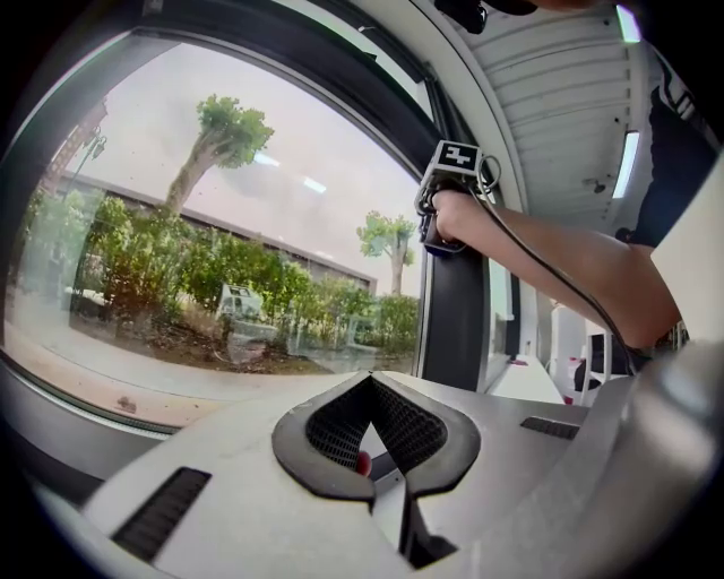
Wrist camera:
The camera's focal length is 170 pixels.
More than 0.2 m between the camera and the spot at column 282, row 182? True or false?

True.

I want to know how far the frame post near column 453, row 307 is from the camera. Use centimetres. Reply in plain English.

The range from the camera to the frame post near column 453, row 307 is 33.3 cm.

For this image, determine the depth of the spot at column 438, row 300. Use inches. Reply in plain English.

The spot at column 438, row 300 lies at roughly 14.0 in from the camera.

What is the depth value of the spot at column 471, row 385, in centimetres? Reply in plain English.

Looking through the camera, the spot at column 471, row 385 is about 27.2 cm away.

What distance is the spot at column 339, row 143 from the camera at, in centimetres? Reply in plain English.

The range from the camera to the spot at column 339, row 143 is 29.4 cm.

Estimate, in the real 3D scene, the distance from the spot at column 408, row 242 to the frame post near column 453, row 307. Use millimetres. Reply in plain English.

In the real scene, the spot at column 408, row 242 and the frame post near column 453, row 307 are separated by 184 mm, point to point.

